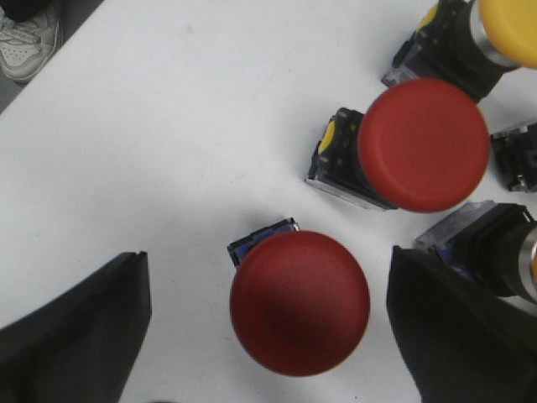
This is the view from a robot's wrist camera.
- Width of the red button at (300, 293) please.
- approx. 1.5 in
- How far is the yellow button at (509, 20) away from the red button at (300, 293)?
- approx. 3.9 in
